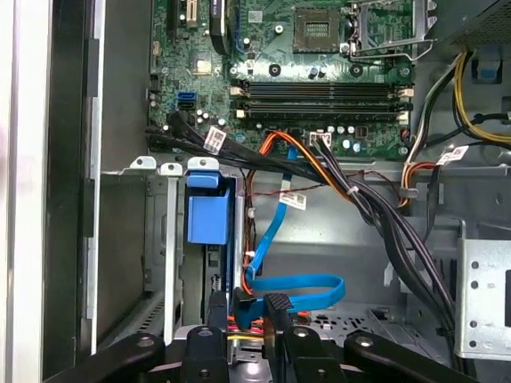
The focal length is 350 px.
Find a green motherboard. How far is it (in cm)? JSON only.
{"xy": [288, 76], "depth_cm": 33.4}
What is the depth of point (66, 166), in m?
0.188
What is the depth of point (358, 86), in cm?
32.2
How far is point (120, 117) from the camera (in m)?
0.256
